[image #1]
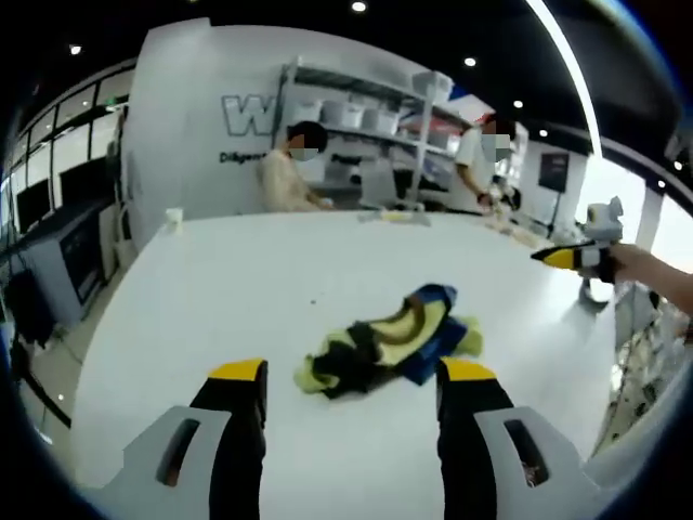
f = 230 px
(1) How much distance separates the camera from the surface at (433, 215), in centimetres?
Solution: 126.5
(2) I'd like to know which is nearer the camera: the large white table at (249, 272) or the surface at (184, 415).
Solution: surface at (184, 415)
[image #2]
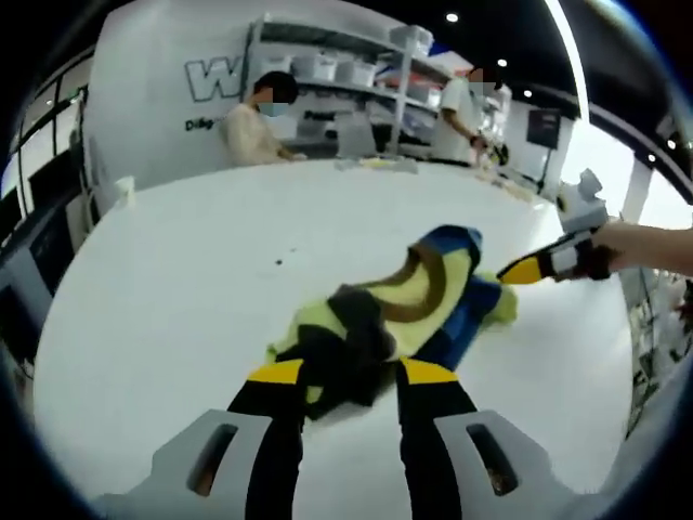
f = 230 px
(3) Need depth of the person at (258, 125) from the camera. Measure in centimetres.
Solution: 97.8
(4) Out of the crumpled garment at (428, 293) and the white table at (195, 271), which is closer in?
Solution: crumpled garment
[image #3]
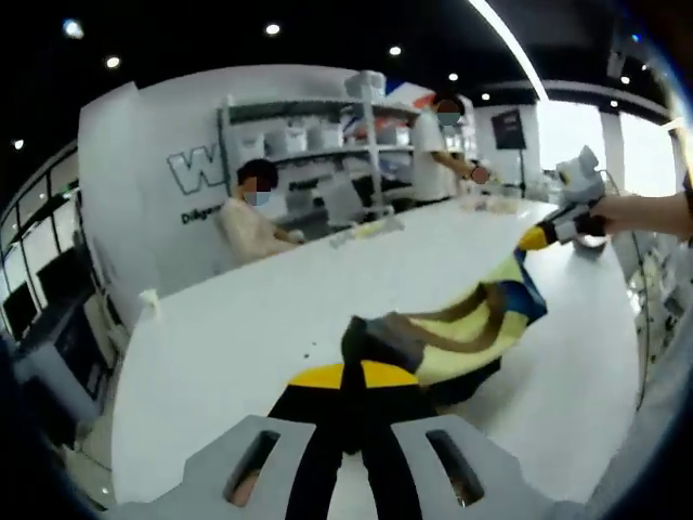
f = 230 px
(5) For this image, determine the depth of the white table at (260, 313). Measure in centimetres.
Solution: 53.4
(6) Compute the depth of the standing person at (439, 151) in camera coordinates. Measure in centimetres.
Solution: 135.3
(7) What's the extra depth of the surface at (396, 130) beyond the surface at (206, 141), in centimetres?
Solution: 70.9
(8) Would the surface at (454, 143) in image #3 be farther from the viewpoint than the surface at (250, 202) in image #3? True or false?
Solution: true
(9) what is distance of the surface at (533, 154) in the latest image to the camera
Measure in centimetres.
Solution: 355.9
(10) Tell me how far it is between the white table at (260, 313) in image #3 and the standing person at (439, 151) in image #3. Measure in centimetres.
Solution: 144.6
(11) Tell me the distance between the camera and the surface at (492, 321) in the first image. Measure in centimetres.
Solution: 44.1
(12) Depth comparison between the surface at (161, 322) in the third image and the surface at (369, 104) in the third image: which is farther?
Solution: surface at (369, 104) in the third image
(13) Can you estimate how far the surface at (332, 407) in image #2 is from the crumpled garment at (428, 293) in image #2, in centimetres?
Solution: 14.5
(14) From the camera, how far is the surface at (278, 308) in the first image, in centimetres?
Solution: 41.1
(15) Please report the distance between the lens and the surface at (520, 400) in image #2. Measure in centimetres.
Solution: 16.3
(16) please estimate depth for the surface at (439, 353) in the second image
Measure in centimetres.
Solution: 19.7
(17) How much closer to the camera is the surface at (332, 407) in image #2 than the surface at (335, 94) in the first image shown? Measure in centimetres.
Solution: 205.7
